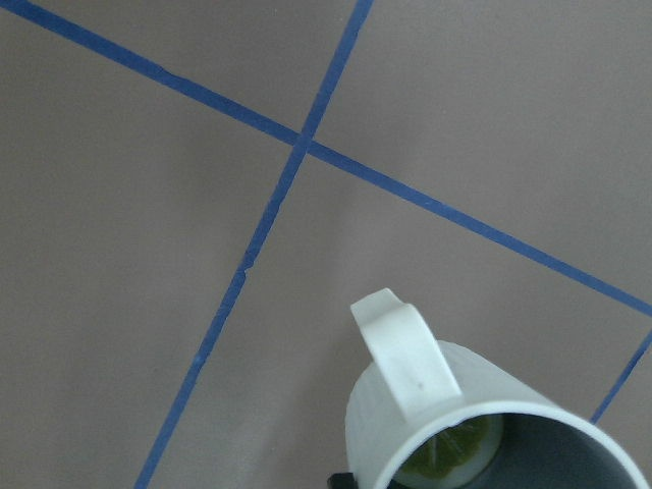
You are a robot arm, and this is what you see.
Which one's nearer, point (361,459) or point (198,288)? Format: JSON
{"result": "point (361,459)"}

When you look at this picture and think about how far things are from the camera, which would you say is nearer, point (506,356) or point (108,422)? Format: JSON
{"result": "point (108,422)"}

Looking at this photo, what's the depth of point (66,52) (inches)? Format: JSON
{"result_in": 11.2}

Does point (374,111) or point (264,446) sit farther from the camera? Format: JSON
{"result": "point (264,446)"}

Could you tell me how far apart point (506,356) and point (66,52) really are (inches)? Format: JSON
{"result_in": 16.3}

